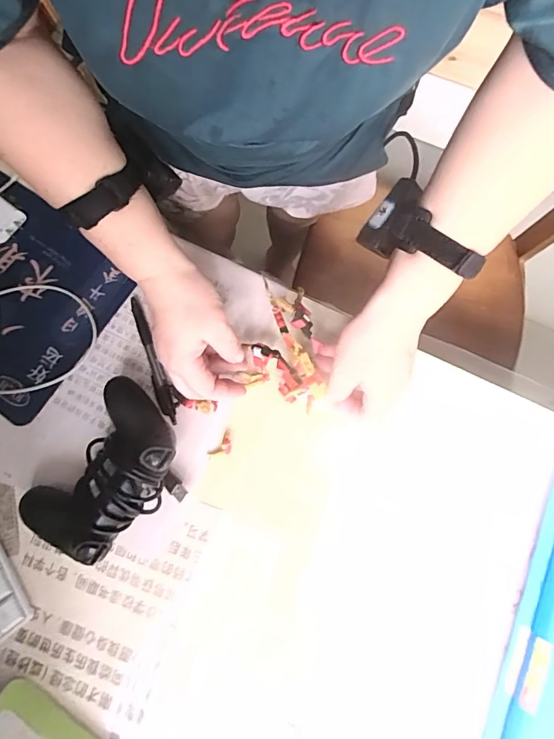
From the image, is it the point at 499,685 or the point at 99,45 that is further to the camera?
the point at 499,685

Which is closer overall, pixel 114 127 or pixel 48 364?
pixel 114 127

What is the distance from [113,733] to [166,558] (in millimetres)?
133

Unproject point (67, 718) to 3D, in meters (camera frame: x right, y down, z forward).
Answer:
(-0.176, 0.279, 0.449)

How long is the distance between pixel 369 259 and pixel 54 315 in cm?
56.5

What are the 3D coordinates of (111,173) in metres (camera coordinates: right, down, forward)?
(-0.133, -0.158, 0.338)

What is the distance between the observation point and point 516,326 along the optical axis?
855 millimetres

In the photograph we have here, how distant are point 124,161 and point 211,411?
0.821 ft

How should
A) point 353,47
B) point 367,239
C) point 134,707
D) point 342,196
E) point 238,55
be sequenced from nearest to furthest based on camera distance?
point 353,47
point 238,55
point 367,239
point 134,707
point 342,196

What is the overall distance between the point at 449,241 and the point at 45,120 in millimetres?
307

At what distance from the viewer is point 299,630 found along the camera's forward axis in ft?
1.585

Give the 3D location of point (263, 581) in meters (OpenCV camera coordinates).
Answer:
(-0.014, 0.187, 0.483)

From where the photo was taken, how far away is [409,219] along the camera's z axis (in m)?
0.338

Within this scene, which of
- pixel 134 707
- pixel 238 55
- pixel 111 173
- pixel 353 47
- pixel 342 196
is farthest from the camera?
pixel 342 196

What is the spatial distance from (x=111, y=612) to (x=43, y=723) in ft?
0.274

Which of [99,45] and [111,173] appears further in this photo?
[111,173]

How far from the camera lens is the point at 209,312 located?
388mm

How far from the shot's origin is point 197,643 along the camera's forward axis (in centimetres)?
47.3

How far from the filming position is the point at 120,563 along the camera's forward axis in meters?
0.470

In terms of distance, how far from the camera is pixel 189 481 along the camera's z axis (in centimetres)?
47.2

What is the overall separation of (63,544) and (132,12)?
40.6 centimetres

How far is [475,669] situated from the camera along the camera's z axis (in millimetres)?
468

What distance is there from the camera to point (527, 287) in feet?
2.770
